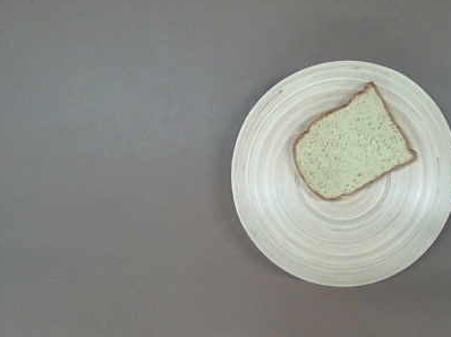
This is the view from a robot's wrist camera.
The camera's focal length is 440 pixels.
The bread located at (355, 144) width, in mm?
142 mm
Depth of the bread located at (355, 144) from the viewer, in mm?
584 mm
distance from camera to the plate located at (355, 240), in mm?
626 mm
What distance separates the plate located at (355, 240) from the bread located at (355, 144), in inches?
5.3 in
